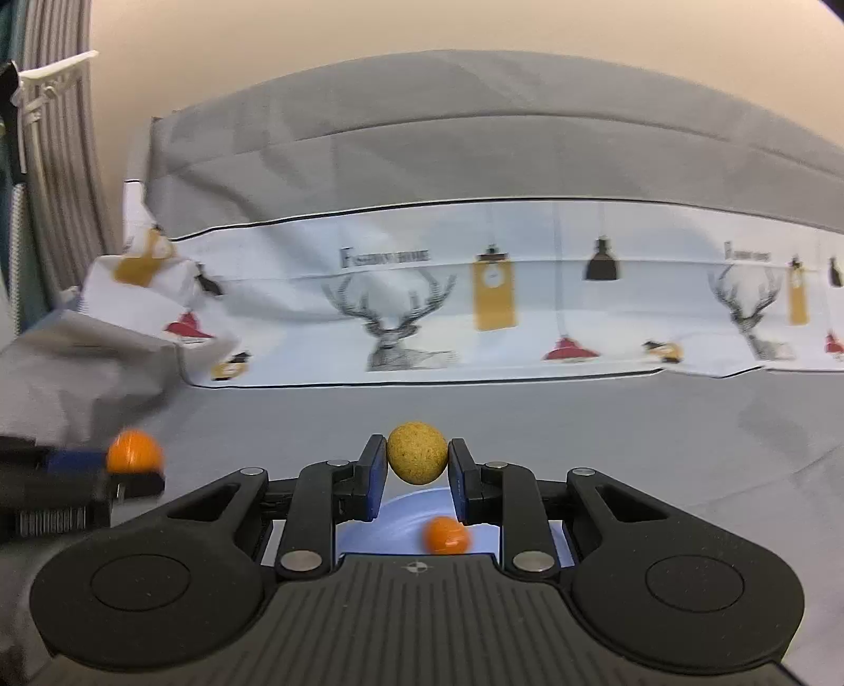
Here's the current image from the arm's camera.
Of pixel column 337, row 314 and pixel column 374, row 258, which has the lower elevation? pixel column 337, row 314
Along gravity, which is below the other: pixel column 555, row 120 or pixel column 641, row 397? pixel column 641, row 397
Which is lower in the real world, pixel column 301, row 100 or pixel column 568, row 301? pixel column 568, row 301
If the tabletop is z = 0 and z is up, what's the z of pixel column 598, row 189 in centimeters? around 20.5 centimeters
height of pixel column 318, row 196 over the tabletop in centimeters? around 20.6 centimeters
